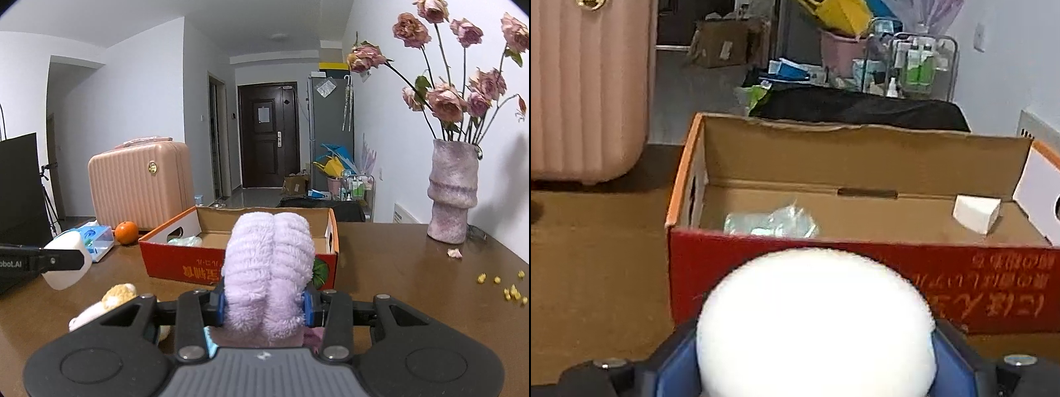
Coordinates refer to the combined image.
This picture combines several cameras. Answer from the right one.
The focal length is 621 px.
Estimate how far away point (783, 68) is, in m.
3.045
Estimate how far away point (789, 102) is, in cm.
136.3
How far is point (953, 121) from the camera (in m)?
1.338
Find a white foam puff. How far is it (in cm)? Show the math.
Pixel: (817, 360)
Edges: (698, 369), (936, 369)
Apparent size = 936 - 698 = 238 px
Actual size ≈ 5.0 cm
Distance from the camera = focal length × actual size / apparent size = 621 × 5.0 / 238 = 13.0 cm
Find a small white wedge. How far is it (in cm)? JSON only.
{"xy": [977, 214], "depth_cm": 54.1}
